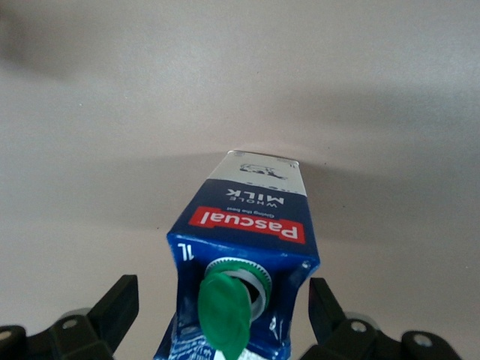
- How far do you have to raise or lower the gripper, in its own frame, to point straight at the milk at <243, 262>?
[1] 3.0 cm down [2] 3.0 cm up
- 2
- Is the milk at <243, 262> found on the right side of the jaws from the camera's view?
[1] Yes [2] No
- 1
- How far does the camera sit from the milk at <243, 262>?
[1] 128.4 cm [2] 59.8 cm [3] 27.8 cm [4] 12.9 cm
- 4
